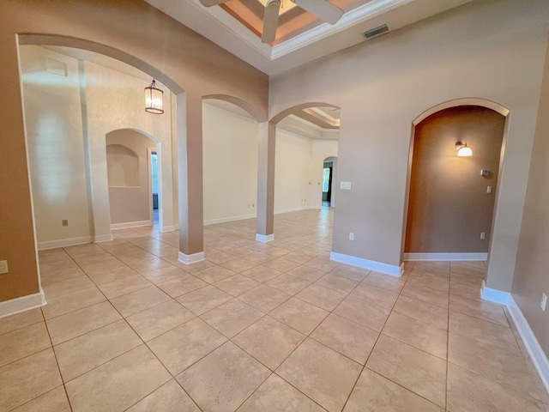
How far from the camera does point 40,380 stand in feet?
4.65

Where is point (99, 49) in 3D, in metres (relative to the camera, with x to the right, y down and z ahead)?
(-1.98, -1.78, 2.44)

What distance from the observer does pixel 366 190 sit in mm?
3354

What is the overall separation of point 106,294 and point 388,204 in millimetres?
3817

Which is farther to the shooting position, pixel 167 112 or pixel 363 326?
pixel 167 112

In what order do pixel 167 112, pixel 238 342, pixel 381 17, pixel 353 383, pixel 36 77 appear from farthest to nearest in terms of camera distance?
pixel 167 112
pixel 36 77
pixel 381 17
pixel 238 342
pixel 353 383

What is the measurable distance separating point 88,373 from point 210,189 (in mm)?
5181

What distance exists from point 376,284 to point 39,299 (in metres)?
3.87

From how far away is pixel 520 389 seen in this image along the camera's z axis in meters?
1.45

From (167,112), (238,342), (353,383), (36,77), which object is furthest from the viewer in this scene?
(167,112)

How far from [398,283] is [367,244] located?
0.69 metres

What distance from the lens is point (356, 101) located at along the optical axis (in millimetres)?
3355

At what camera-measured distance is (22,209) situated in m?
2.09

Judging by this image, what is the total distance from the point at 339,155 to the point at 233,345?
3.03m

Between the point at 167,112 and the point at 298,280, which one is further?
the point at 167,112

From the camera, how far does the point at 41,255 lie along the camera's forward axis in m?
3.62

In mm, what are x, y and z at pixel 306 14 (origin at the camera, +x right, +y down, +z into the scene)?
(478, -2847, 3193)

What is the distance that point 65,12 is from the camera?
6.98 ft

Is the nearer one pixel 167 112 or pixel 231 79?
pixel 231 79

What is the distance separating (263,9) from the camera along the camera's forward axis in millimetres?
3197

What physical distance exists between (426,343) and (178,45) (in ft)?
14.7

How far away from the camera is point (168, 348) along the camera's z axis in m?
1.71

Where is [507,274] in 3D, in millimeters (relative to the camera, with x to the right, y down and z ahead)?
(2667, 781, 2463)
